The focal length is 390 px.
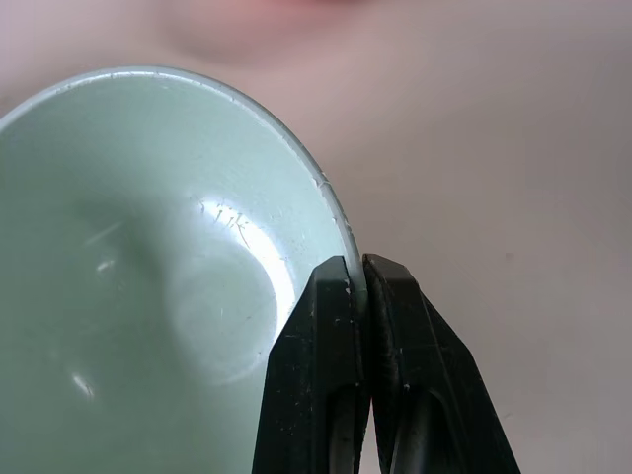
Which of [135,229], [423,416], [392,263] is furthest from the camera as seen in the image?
[135,229]

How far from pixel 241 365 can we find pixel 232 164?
0.068 meters

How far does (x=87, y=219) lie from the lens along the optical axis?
0.441ft

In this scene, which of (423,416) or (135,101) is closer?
(423,416)

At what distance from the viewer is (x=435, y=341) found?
0.218ft

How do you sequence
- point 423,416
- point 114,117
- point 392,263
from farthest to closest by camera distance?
1. point 114,117
2. point 392,263
3. point 423,416

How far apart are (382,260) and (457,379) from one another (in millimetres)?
31

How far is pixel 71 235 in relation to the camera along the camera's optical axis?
0.134m

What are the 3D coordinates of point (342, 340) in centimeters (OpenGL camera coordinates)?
(0.4, -1.7, -6.6)

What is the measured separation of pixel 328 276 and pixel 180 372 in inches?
3.47

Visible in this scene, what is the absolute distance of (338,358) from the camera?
6.3 centimetres

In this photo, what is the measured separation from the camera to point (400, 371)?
61mm

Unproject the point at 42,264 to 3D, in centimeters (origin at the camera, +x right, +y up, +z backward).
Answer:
(-9.5, -0.9, -13.4)

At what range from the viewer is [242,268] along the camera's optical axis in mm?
133

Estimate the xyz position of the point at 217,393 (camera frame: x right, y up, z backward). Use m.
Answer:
(-0.034, -0.054, -0.134)

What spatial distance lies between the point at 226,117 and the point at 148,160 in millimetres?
44

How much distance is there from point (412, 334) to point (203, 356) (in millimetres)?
93

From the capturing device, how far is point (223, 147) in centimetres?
11.0

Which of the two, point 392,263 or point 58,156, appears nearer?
point 392,263

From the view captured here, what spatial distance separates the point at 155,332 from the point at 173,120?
0.077m

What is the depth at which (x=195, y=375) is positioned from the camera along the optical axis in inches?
5.38

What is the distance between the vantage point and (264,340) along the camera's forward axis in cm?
13.2

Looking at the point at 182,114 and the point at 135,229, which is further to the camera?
the point at 135,229
